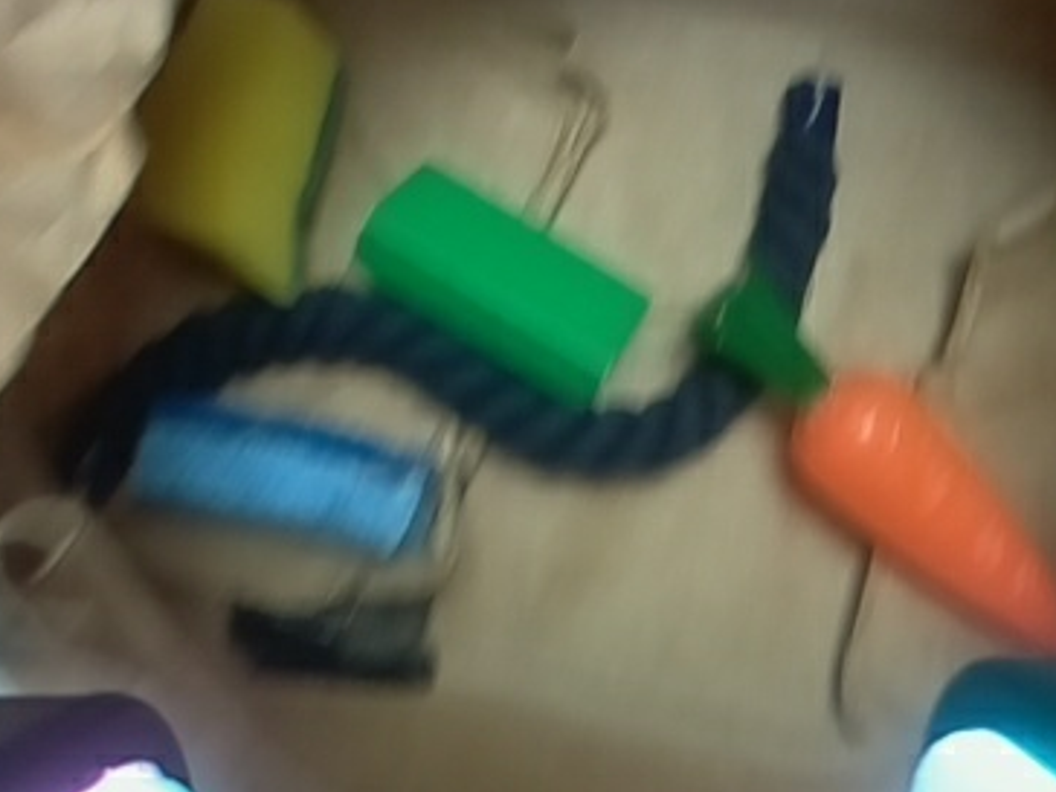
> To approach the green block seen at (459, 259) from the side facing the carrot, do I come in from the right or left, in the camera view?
right
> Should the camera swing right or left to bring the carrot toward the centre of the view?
right
